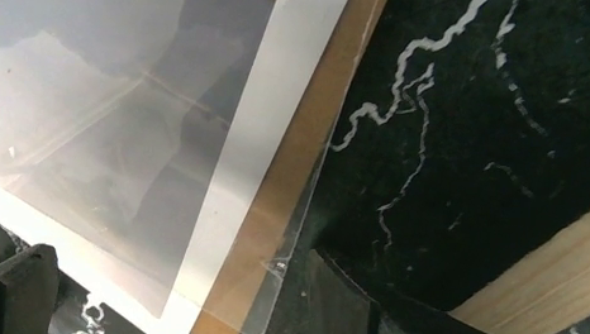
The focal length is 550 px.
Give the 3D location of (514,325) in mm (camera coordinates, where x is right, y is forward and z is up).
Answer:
(41, 109, -30)

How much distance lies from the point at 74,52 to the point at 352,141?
7.8cm

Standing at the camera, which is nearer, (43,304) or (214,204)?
(43,304)

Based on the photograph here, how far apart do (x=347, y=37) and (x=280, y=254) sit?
7.0cm

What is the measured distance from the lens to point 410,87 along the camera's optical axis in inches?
4.45

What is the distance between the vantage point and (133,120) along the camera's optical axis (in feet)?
0.484

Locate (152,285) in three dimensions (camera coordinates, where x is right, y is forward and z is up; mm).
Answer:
(-52, 195, -44)

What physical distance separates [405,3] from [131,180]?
9.8 cm

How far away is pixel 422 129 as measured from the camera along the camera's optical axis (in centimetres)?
11.7

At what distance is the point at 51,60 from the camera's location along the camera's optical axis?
148 millimetres

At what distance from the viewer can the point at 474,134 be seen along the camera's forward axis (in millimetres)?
113

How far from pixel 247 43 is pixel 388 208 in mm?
50

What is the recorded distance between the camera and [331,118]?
120 mm

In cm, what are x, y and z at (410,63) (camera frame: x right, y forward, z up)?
(2.1, 11.0, 2.0)

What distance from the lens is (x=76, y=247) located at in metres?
0.205

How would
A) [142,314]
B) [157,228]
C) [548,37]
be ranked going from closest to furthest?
1. [548,37]
2. [157,228]
3. [142,314]

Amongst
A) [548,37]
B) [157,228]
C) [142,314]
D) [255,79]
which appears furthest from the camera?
[142,314]

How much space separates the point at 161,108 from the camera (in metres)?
0.140

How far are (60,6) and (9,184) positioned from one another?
0.319ft

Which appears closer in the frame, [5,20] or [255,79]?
[255,79]

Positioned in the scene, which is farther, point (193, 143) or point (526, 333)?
point (193, 143)

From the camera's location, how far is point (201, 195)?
154mm
